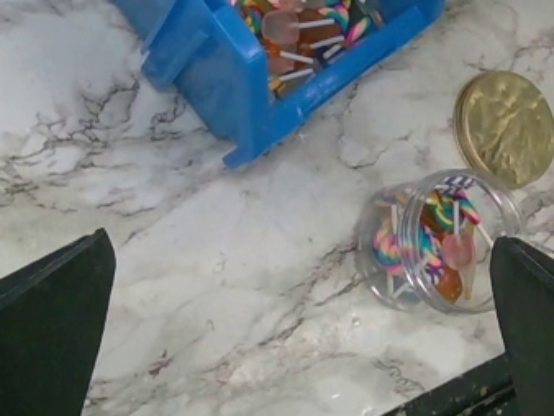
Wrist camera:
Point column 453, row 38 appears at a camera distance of 0.44 metres.
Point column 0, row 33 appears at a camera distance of 0.33 metres.
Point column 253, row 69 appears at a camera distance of 0.26 metres.
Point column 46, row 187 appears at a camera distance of 0.33 metres.
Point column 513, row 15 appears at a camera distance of 0.46 metres.
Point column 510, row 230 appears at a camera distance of 0.39 metres.
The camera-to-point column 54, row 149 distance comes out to 0.33 metres.
